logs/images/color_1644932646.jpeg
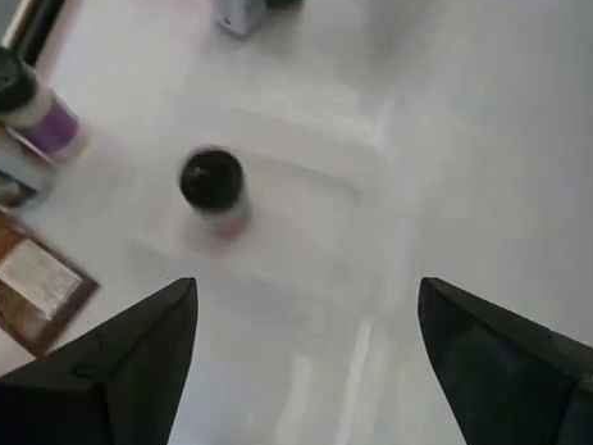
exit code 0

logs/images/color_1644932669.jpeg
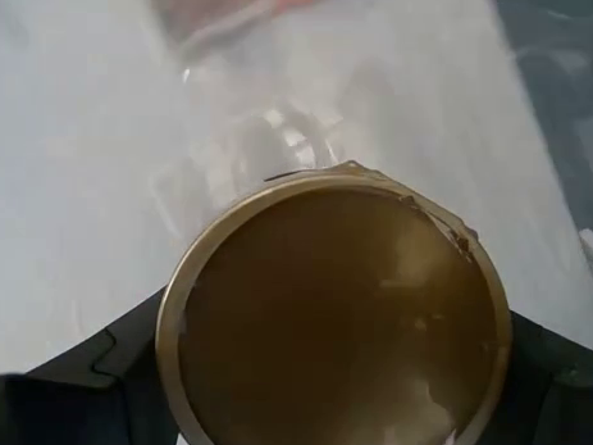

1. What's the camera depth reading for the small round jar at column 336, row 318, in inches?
3.0 inches
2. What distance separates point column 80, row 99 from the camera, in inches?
8.6 inches
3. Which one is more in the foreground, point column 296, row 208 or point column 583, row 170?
point column 296, row 208
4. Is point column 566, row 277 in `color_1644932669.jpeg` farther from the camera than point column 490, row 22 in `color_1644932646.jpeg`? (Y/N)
N
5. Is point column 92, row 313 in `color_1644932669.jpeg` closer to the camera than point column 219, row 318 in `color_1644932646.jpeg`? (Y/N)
Y
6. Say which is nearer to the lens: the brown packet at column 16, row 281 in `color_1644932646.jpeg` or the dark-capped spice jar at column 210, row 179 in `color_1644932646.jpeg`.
the dark-capped spice jar
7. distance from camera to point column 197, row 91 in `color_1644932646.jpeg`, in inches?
16.1 inches
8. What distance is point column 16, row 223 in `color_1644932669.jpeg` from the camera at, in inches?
8.7 inches
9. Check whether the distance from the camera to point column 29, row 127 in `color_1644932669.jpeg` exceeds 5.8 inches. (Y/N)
Y
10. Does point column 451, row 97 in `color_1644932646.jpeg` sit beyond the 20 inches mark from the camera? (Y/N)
N
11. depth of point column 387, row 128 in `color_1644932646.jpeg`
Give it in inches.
16.3 inches
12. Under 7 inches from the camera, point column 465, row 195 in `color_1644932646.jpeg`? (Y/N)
N
